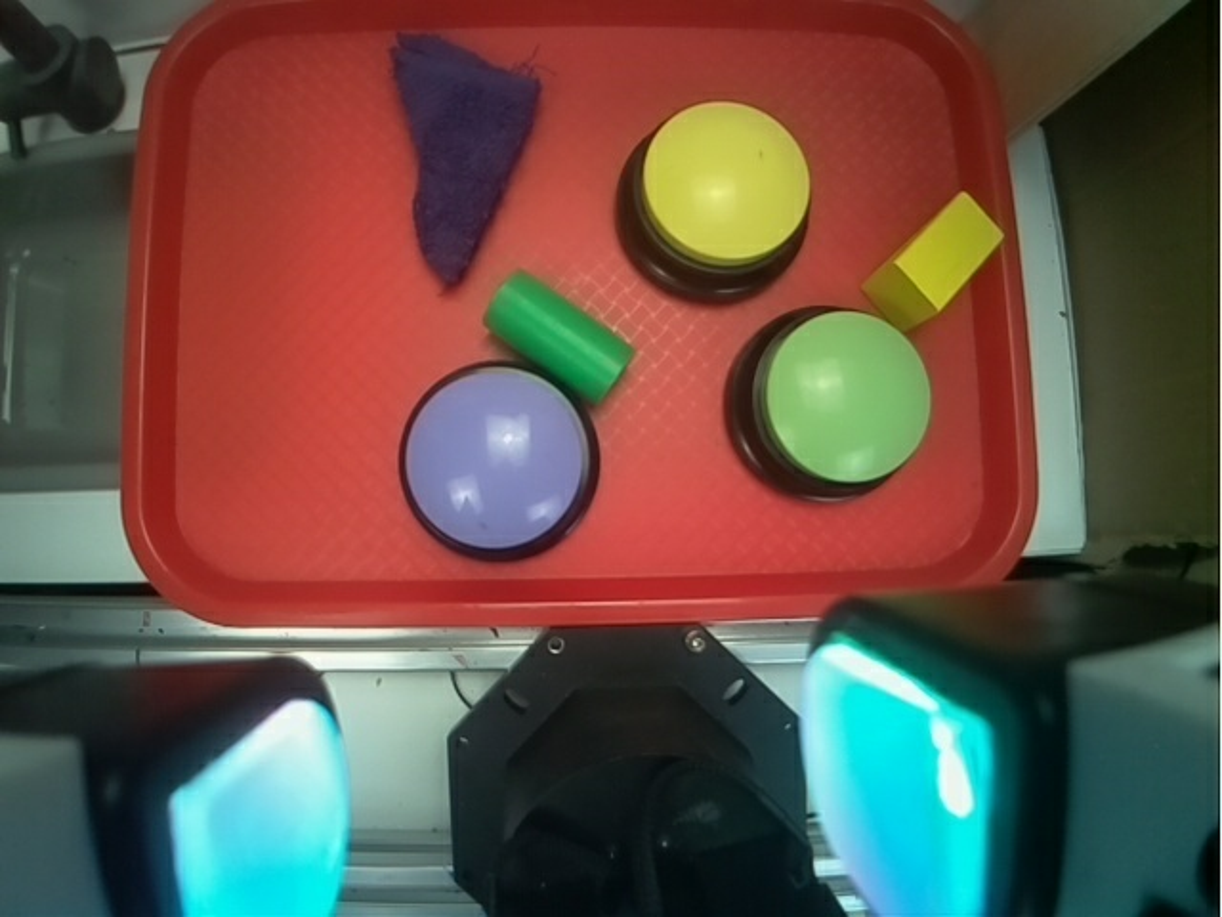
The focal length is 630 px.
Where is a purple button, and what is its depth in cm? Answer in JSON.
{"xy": [497, 461], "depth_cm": 24.7}
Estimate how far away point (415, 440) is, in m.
0.251
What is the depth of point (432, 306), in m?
0.289
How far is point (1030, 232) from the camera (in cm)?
30.6
